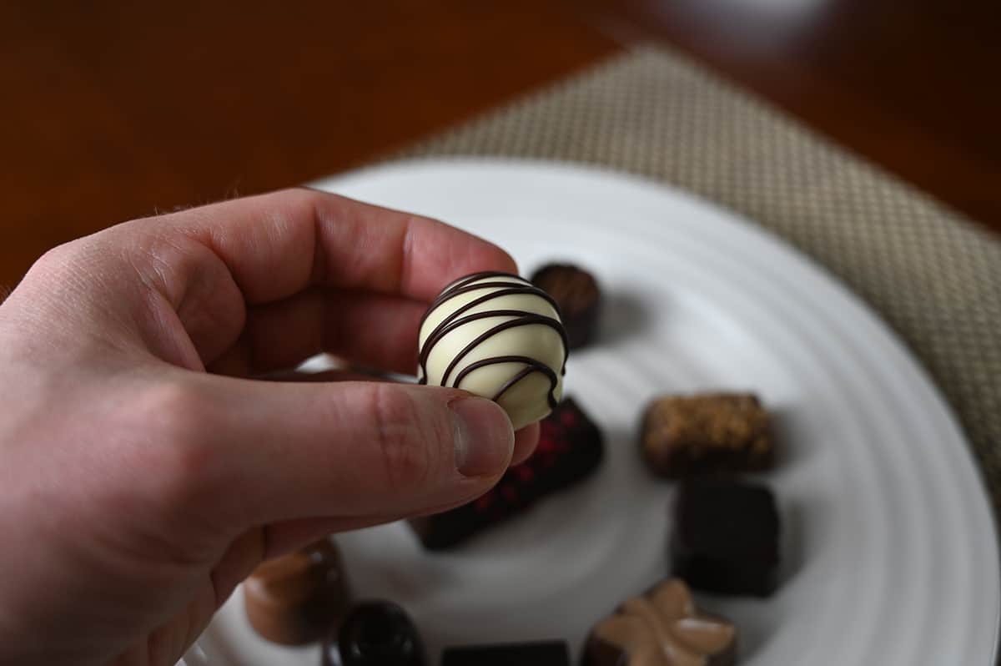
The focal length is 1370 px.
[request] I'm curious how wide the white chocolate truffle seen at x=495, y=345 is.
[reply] 1.0 inches
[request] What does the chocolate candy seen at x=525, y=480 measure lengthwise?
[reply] 1.7 inches
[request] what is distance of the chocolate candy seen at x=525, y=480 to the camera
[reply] 10.8 inches
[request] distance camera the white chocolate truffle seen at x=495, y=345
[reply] 8.8 inches
